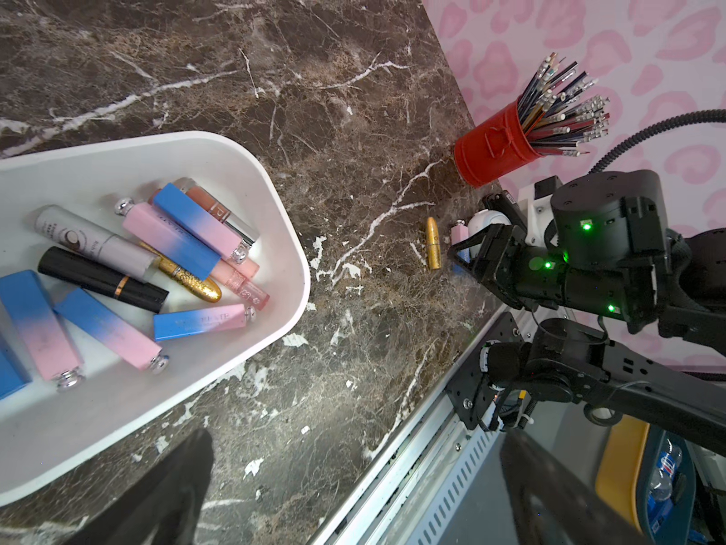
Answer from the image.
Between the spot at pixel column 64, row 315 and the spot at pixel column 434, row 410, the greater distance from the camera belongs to the spot at pixel column 434, row 410.
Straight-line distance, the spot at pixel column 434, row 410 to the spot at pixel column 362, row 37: 51.7 centimetres.
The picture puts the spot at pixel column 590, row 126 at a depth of 42.8 centimetres.
